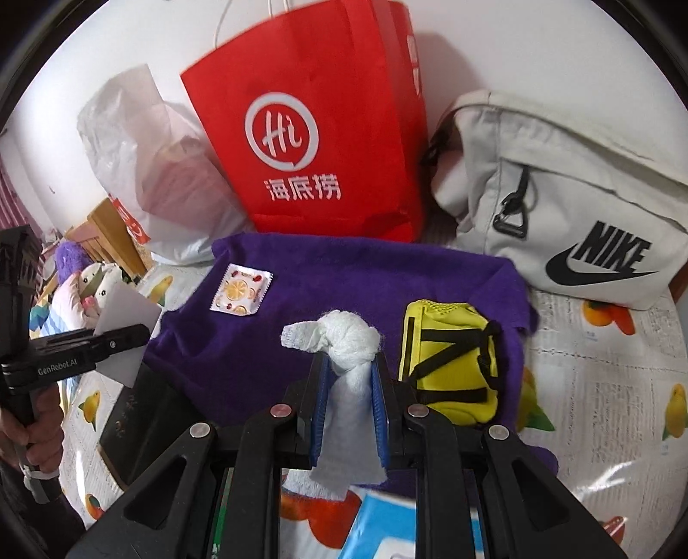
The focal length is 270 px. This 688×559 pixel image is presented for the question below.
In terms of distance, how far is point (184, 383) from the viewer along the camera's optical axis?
0.190 metres

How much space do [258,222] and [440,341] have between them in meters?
0.279

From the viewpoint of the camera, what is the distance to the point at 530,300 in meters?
0.223

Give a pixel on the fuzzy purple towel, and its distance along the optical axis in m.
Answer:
(344, 284), 0.279 m

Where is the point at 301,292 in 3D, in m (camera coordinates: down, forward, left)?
(0.000, 0.285, 0.052)

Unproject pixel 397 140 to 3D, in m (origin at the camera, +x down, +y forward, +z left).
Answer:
(-0.125, 0.190, -0.039)

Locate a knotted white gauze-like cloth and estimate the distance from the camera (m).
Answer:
(346, 344), 0.120 m

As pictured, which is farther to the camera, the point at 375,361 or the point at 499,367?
the point at 499,367

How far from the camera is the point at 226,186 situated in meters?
0.332

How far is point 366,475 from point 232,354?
0.202m

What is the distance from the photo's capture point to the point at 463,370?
0.171 metres

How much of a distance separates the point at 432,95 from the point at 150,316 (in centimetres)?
37.2

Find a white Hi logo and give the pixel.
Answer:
(282,133)

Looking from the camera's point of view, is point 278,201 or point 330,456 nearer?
point 330,456

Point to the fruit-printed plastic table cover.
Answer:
[602, 377]

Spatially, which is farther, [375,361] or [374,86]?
[374,86]

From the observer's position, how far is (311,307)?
0.886ft

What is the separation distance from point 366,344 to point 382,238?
17.7 cm

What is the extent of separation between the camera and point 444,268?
0.240 metres

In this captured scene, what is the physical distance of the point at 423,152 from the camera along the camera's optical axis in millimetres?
246

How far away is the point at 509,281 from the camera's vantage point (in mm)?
200

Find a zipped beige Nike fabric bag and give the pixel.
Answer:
[571,206]
